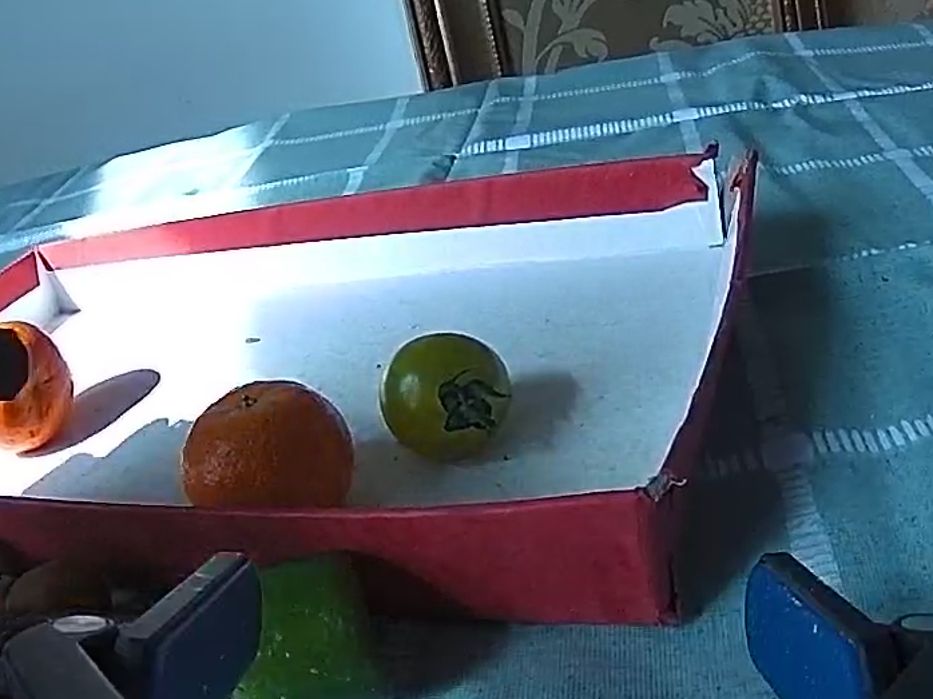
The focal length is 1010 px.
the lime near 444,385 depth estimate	25 cm
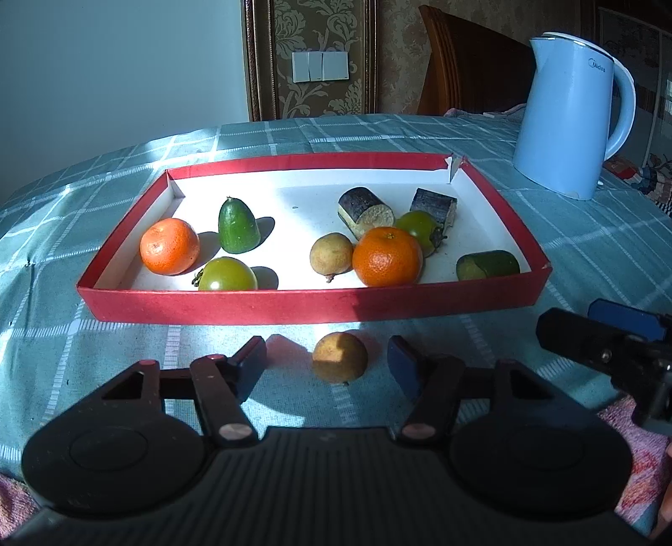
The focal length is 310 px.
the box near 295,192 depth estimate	30 cm
